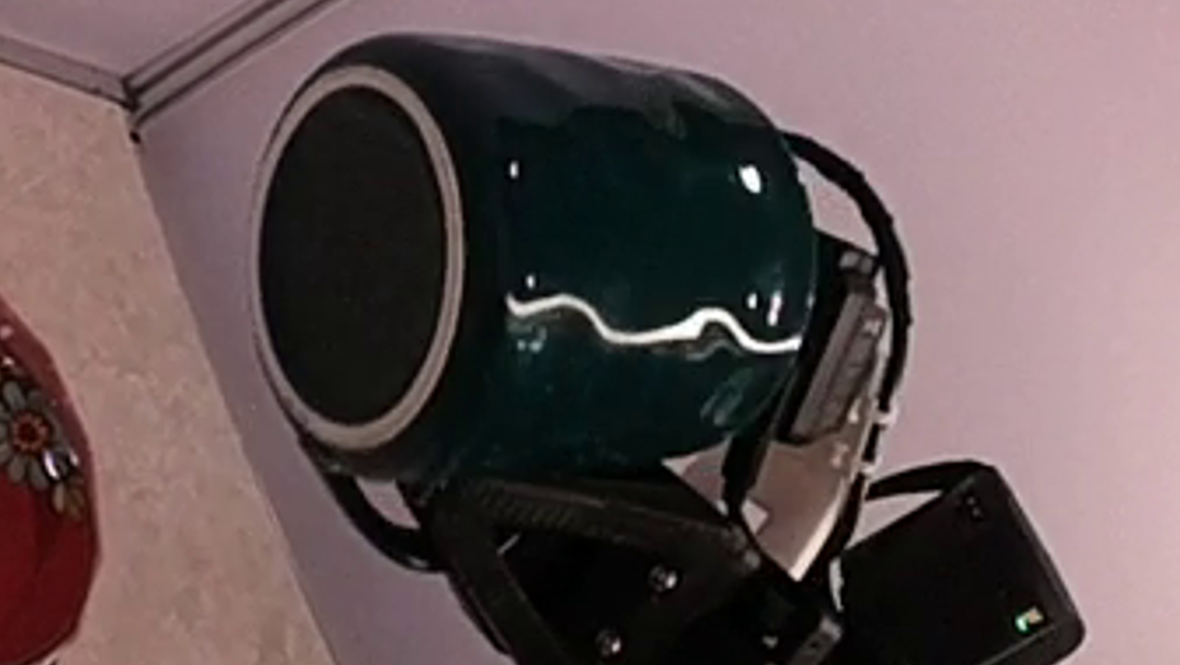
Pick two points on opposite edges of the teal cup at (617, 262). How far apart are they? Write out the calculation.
Physical size ≈ 11.0 cm
Endpoints: (257, 262), (814, 262)
Size in the image = 814 - 257 = 557 px
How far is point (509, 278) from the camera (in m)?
0.196
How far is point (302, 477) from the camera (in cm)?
87.4
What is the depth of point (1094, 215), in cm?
79.8
